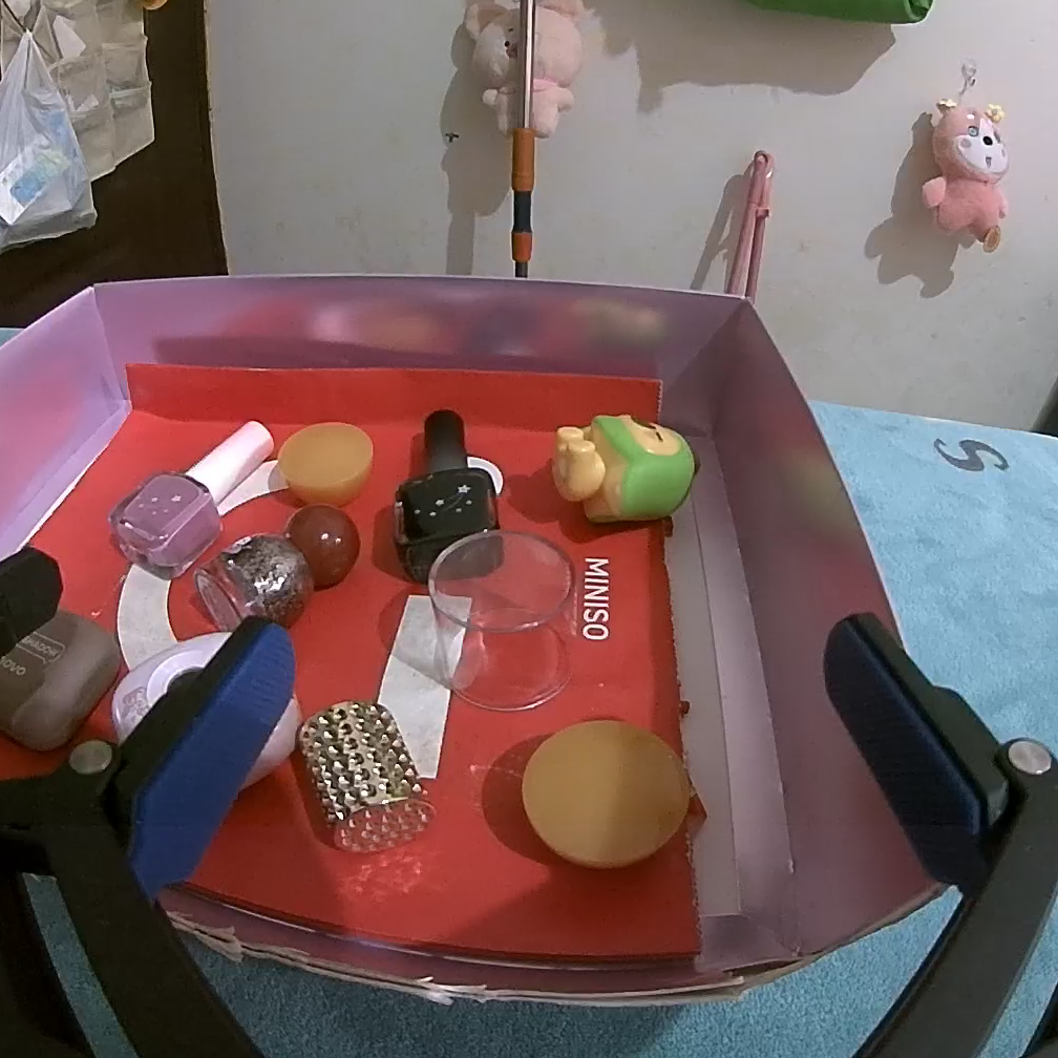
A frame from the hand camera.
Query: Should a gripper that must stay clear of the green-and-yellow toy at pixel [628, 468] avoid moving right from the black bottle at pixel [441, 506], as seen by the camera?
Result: yes
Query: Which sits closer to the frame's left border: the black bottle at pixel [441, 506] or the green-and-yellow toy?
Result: the black bottle
